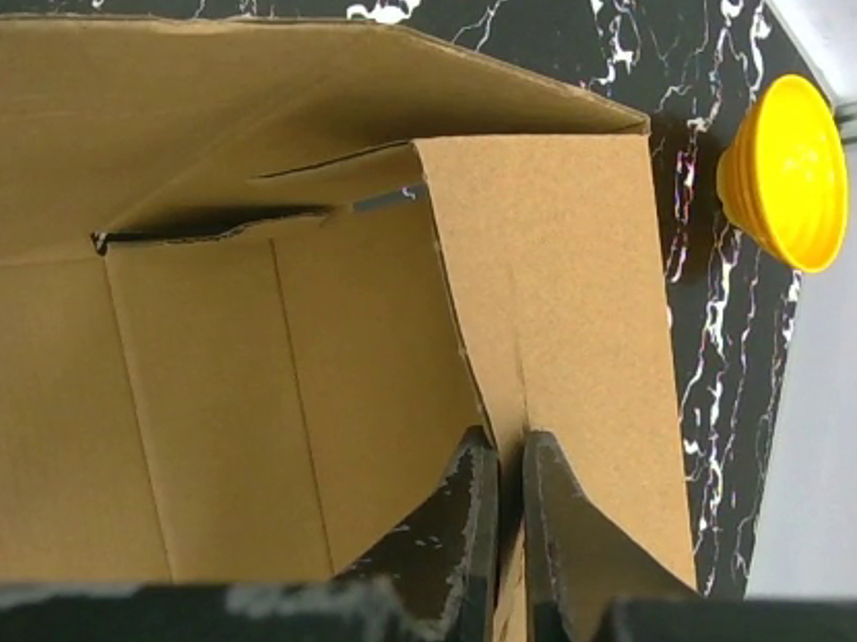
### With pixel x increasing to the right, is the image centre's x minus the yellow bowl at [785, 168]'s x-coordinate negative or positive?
negative

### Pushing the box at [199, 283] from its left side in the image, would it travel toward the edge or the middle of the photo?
the middle

